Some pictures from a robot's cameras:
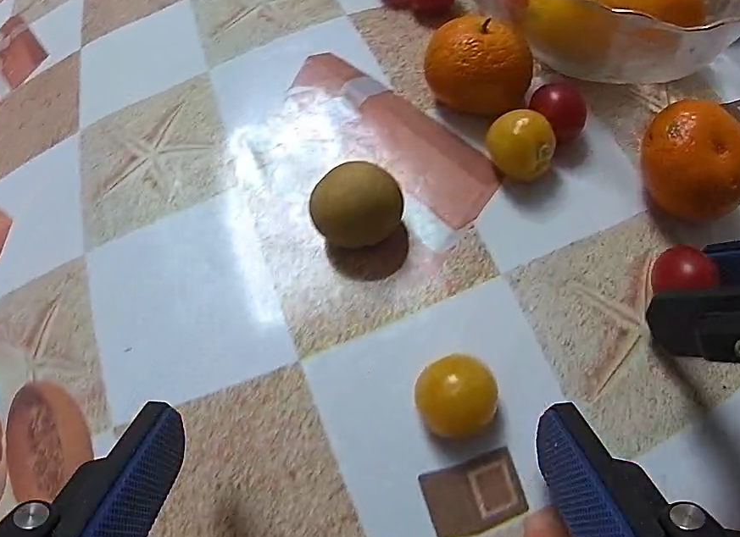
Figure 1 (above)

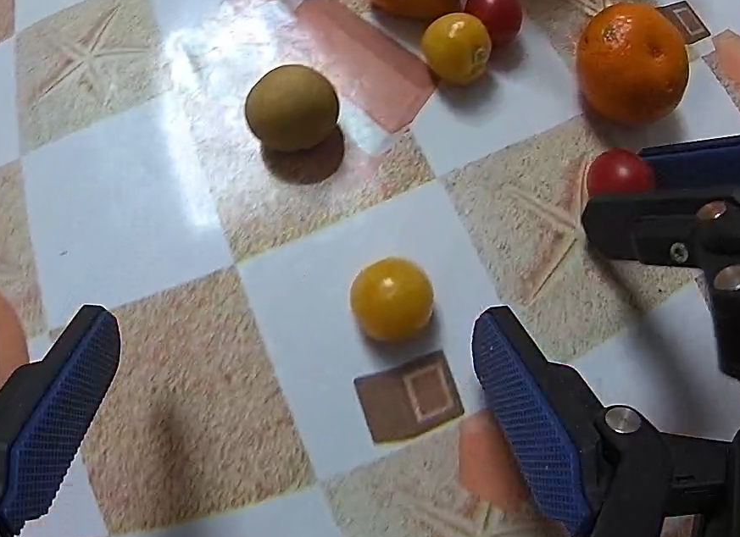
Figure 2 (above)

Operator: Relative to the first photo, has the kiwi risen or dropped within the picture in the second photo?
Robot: risen
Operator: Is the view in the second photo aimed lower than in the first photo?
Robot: yes
